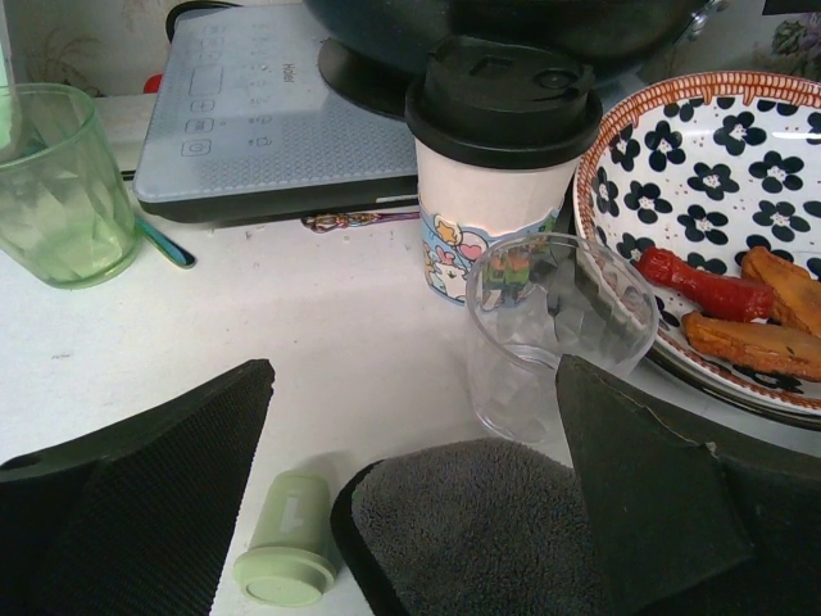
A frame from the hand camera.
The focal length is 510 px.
**If the photo were rotated 180 degrees, which side would the translucent green cup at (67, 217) end up on, right or left?**
Right.

**Should a planner that only sees the right half of the picture be able to grasp the translucent green cup?**
No.

